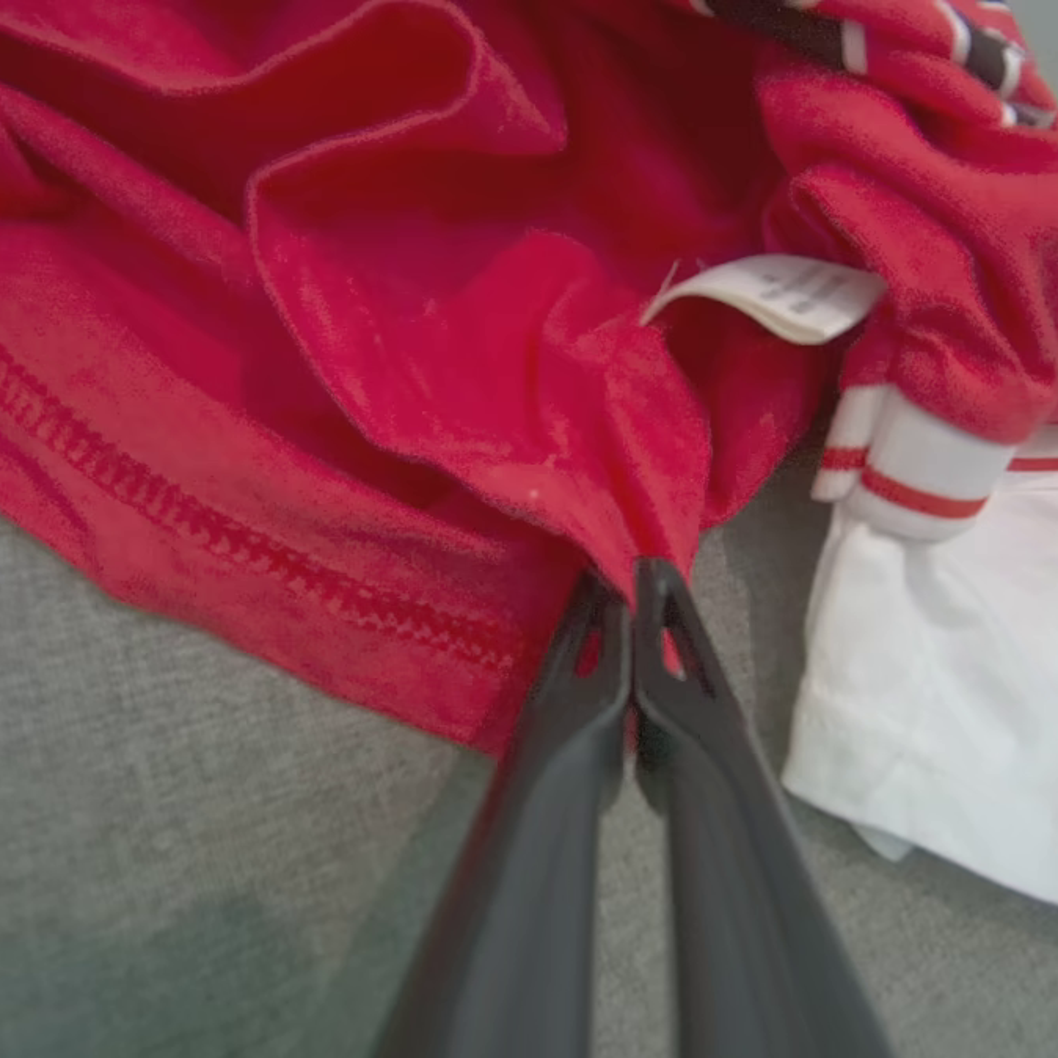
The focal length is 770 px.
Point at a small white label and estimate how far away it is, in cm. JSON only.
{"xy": [771, 294], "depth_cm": 10.7}
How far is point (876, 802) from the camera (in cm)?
11.9
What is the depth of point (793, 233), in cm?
11.6
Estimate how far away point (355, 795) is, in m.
0.10
